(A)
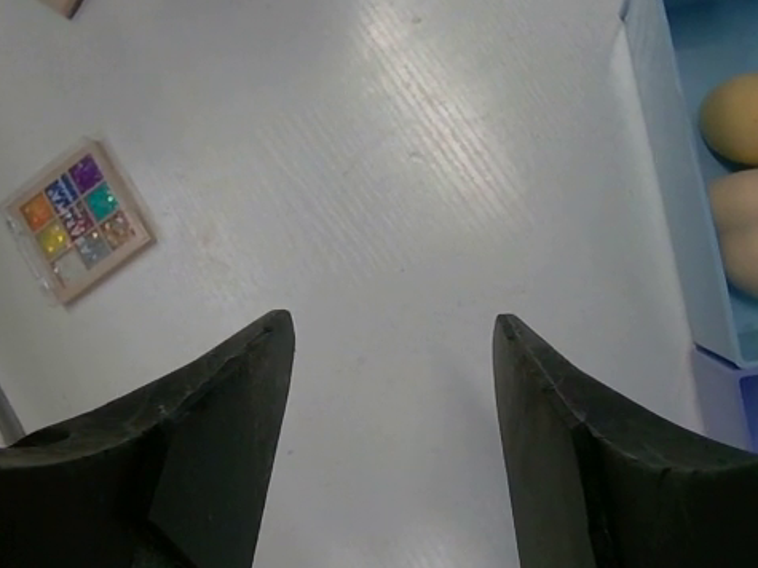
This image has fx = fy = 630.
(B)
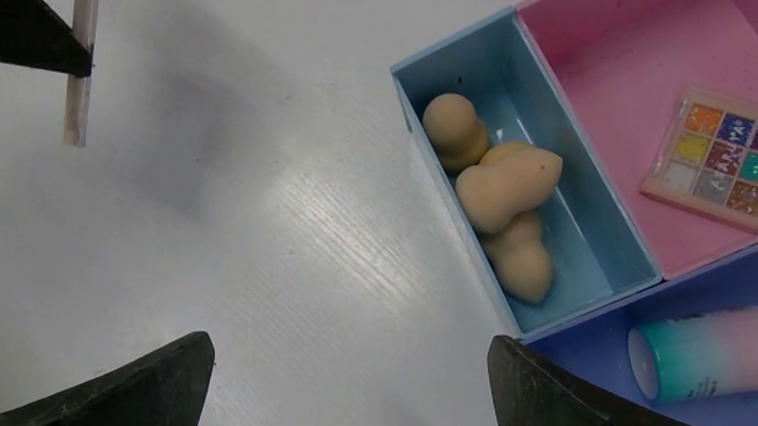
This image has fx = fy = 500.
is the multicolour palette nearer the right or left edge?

Right

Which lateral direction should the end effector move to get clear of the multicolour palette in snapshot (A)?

Right

